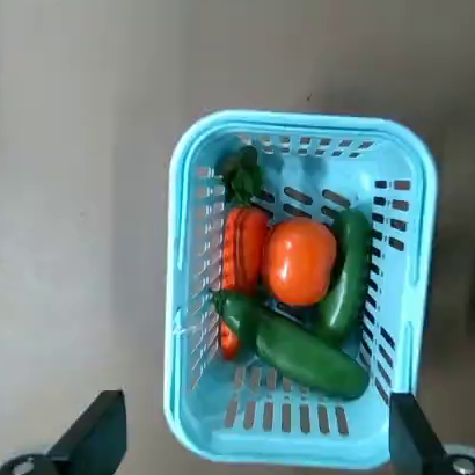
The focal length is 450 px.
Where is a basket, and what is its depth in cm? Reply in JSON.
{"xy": [233, 411], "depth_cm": 40.7}
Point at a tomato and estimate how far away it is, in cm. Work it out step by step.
Pixel: (300, 248)
Endpoints: (288, 303), (308, 220)
Size in pixels = √((308 - 288)² + (303 - 220)²) = 85 px
Actual size ≈ 8.2 cm
Depth = focal length · actual size / size in pixels = 450 · 8.2 / 85 = 43.4 cm
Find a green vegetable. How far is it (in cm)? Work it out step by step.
Pixel: (302, 358)
Endpoints: (214, 302), (361, 393)
Size in pixels = √((361 - 214)² + (393 - 302)²) = 173 px
Actual size ≈ 16.7 cm
Depth = focal length · actual size / size in pixels = 450 · 16.7 / 173 = 43.4 cm
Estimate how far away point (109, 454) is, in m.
0.127
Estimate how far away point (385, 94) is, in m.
0.473
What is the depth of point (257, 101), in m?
0.475
